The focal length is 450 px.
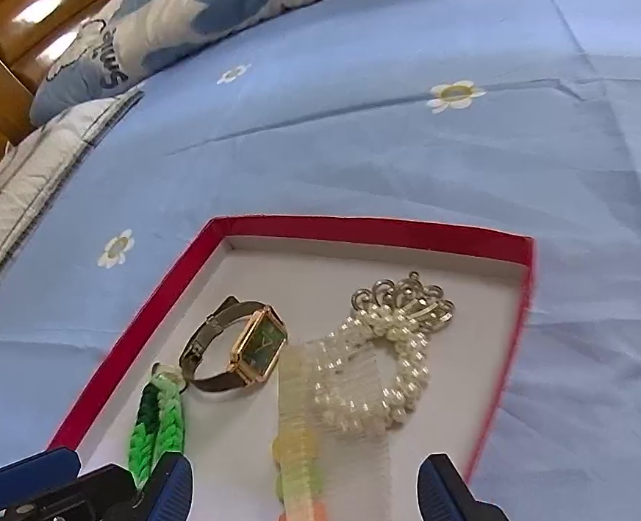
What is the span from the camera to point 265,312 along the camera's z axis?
0.23 m

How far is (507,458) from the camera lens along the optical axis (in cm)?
15.1

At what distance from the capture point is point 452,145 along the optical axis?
292 millimetres

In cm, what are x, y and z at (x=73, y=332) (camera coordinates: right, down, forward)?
(-20.3, 5.3, 33.1)

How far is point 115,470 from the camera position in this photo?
0.468ft

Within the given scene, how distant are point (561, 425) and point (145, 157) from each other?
1.672 feet

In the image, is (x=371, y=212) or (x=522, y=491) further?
(x=371, y=212)

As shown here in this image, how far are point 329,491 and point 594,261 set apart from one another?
16.4cm

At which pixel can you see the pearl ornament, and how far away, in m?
(387, 361), 0.198 m

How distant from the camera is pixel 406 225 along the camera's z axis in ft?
0.76

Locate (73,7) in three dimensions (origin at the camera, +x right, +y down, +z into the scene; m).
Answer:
(-0.682, -0.771, 1.025)

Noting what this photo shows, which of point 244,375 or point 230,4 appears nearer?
point 244,375

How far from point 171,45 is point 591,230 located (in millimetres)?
775

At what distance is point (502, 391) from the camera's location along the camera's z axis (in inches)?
6.72

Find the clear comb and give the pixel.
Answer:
[346, 427]

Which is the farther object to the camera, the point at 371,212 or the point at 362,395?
the point at 371,212

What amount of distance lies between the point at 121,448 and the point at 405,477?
0.17 meters

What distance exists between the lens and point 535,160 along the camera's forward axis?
0.829 feet

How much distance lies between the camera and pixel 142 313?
26.6 centimetres
